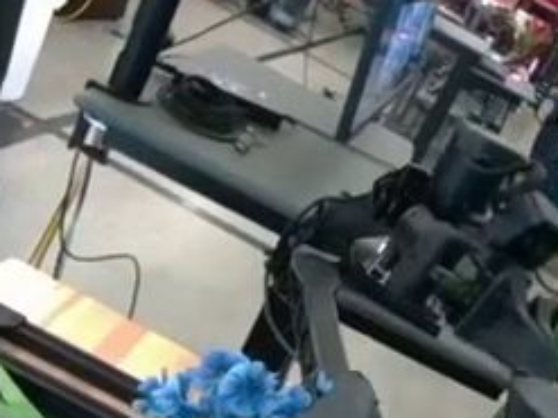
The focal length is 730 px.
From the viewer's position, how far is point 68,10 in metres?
4.44

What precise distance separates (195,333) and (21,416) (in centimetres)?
173.7

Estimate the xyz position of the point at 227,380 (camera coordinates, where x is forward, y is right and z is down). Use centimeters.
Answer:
(46.2, -3.2, 10.9)

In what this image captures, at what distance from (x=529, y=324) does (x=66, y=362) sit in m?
0.50

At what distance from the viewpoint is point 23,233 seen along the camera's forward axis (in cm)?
250.7

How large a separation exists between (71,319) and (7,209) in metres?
1.87

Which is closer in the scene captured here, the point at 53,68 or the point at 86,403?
the point at 86,403

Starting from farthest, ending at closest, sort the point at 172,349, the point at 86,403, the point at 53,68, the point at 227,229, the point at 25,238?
the point at 53,68, the point at 227,229, the point at 25,238, the point at 172,349, the point at 86,403

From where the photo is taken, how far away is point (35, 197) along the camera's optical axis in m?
2.71

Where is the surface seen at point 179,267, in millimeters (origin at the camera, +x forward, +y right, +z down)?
(2723, -351, 218)

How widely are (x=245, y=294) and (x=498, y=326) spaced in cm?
227.3

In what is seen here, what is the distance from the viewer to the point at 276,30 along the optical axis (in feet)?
18.82

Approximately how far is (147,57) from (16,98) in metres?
2.44

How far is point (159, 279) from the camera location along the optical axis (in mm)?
2599

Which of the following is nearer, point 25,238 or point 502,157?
point 502,157

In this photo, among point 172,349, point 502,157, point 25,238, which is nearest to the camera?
point 502,157

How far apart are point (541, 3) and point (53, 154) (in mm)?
3476

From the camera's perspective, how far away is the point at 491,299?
48.3cm

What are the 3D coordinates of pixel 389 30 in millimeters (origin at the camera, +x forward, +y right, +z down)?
(971, 148, -232)

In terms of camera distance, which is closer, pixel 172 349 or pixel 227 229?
pixel 172 349

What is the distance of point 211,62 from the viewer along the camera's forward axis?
1289 mm

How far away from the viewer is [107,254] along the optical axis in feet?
8.60

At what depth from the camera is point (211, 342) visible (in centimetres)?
239.8
